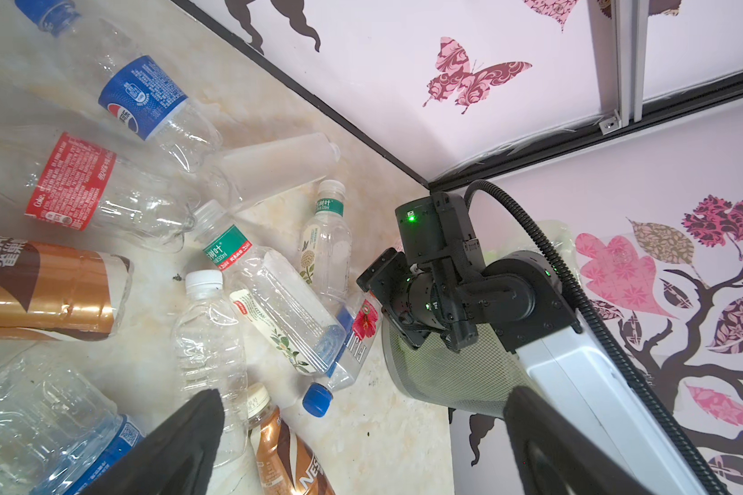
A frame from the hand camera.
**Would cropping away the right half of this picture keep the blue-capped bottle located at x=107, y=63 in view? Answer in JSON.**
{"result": "yes"}

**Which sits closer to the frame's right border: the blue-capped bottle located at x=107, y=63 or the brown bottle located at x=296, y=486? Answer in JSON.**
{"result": "the brown bottle"}

